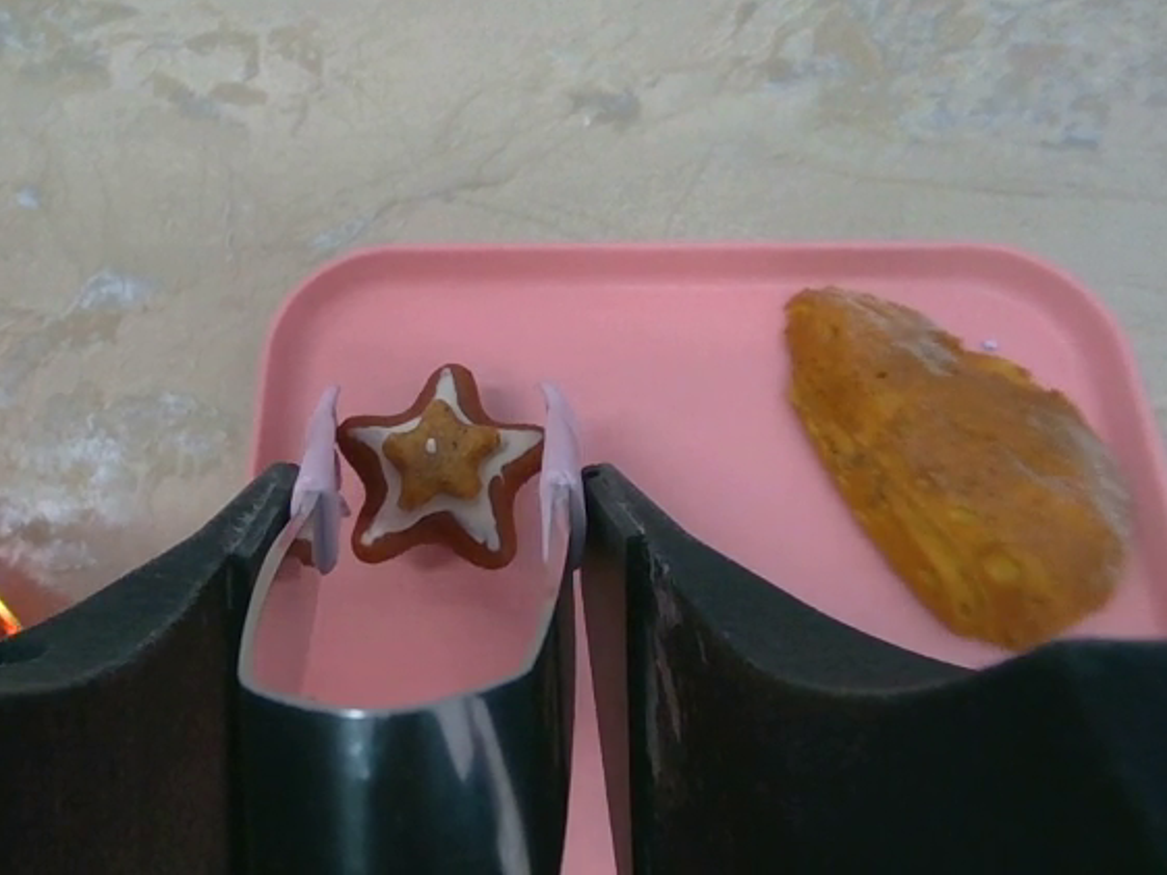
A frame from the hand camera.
### After a quarter turn to the left, which edge would the orange pastry at 964,458 be closer to, the bottom or top?
Top

### Where would the orange pastry at 964,458 land, bottom or top, once the image is given a quarter-turn counterclockwise?
Top

